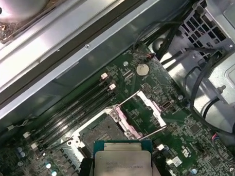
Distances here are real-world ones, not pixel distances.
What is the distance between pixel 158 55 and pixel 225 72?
0.12 m

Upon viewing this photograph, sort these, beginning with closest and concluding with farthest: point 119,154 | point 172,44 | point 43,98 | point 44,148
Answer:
point 119,154
point 43,98
point 44,148
point 172,44

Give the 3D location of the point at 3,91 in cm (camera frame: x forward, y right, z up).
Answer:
(17.2, -9.8, -0.3)

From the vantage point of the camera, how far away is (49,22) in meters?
0.35

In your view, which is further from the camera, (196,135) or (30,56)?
(30,56)

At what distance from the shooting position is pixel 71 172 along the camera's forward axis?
0.31 m

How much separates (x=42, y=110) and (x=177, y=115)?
21.1 cm

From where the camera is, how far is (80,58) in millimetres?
176

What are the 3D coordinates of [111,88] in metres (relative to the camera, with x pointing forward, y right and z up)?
(0.304, -0.009, -0.001)

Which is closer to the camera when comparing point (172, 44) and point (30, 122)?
point (30, 122)

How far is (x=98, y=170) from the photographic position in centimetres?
15.2

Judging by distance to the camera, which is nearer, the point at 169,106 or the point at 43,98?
the point at 43,98

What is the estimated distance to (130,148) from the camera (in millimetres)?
160

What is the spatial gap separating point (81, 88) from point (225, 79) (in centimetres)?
20.0

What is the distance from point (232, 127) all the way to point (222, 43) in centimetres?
14.7

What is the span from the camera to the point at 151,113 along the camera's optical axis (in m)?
0.32

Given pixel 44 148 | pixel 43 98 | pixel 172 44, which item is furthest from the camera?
pixel 172 44

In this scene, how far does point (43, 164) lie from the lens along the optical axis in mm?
312

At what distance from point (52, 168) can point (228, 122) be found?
0.29 m

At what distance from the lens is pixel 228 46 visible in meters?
0.26

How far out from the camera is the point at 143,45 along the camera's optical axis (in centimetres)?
32.9

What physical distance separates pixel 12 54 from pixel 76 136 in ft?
0.60

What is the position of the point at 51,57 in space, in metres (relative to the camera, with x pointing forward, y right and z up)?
(0.174, -0.057, 0.027)
